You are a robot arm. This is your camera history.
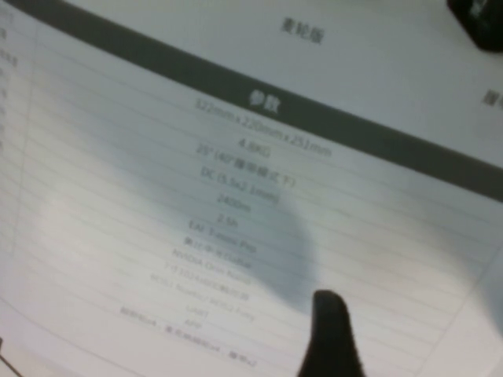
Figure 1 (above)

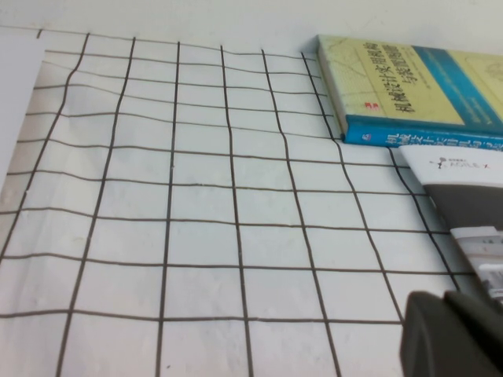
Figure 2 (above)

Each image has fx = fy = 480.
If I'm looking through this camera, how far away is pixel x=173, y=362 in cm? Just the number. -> 25
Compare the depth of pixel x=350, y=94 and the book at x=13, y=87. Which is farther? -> pixel x=350, y=94
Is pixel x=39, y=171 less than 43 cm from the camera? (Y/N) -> Y
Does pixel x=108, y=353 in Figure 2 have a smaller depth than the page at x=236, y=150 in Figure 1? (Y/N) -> N
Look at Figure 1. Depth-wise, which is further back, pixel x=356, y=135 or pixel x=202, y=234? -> pixel x=202, y=234
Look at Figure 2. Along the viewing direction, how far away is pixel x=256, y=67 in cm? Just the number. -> 51
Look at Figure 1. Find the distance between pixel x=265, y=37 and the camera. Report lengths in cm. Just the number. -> 11
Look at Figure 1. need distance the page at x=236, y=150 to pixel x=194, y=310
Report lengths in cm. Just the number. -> 5
